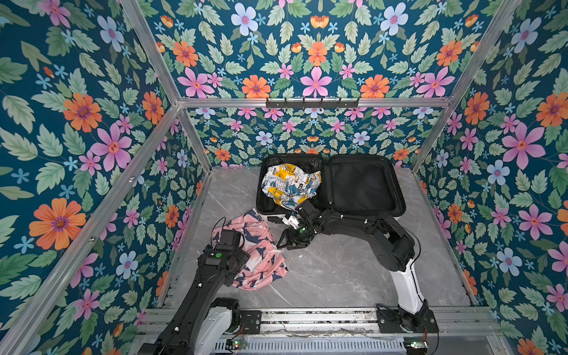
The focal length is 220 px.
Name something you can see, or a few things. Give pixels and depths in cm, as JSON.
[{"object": "aluminium base rail", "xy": [452, 320], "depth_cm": 76.4}]
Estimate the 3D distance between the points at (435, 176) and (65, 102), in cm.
137.5
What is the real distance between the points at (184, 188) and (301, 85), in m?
0.72
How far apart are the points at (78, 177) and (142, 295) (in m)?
0.47
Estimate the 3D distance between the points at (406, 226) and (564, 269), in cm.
48.0
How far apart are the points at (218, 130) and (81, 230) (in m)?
0.67
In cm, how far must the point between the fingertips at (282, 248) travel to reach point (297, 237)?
10.4
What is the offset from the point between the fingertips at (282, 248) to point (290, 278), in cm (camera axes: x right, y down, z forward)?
3.2, 11.0, -3.6
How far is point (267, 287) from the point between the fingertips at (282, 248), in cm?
15.8
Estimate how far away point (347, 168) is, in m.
1.11
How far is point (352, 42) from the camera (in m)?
0.78
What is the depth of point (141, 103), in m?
0.77
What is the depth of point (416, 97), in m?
0.95
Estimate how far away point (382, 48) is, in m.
0.80
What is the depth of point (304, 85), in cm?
90.3
